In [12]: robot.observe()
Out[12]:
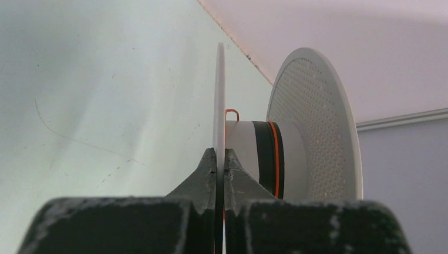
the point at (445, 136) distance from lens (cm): 80.5
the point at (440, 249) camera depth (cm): 70.1
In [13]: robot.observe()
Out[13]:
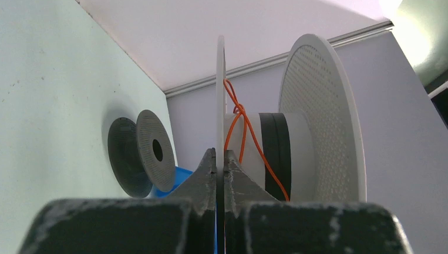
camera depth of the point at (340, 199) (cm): 13.0
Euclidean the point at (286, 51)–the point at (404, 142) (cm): 52.9
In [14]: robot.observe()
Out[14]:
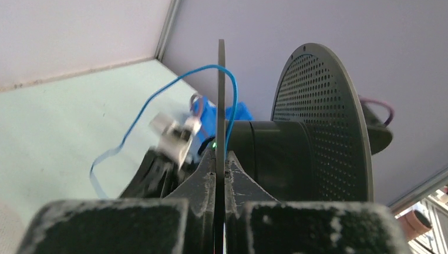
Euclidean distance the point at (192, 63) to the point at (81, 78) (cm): 41.2
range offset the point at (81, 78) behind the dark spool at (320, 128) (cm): 60.7
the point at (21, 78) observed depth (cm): 64.4
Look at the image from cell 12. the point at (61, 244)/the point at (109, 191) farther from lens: point at (109, 191)
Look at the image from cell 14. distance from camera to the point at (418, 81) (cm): 67.5
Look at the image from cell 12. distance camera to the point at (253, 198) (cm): 8.0
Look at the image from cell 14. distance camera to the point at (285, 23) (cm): 78.9
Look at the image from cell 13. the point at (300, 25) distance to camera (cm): 86.7
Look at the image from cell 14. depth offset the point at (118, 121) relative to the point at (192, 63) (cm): -32.2
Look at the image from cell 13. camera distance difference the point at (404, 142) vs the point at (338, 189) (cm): 72.0
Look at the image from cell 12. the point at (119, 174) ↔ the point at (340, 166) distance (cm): 31.0
